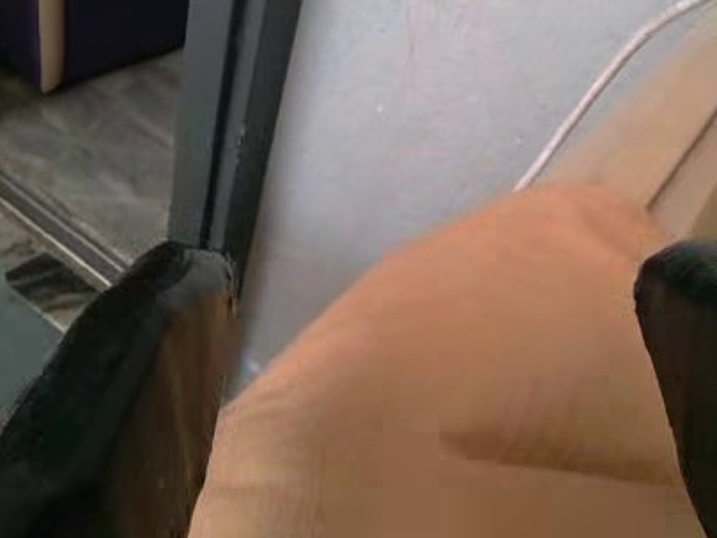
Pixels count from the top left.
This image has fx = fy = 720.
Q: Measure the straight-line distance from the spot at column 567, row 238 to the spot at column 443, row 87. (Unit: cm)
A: approx. 46.4 cm
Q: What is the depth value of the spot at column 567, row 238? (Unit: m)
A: approx. 0.170 m
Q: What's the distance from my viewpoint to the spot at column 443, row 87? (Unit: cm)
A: approx. 60.9 cm
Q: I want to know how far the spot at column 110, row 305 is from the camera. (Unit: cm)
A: approx. 7.7 cm
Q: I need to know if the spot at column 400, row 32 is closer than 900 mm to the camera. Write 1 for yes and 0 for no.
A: 1
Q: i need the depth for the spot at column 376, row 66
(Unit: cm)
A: approx. 63.3 cm
